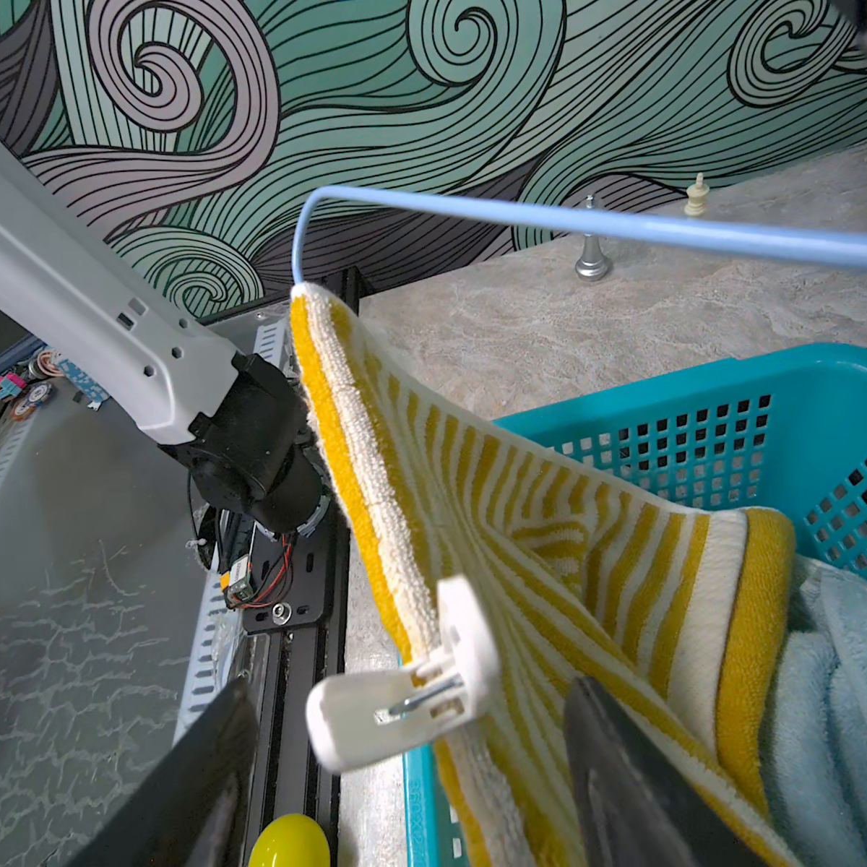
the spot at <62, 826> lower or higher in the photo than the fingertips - Lower.
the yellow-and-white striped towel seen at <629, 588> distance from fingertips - 19 centimetres.
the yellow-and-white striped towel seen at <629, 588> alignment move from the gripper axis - Right: 11 centimetres / down: 9 centimetres.
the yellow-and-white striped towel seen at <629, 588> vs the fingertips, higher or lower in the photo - Higher.
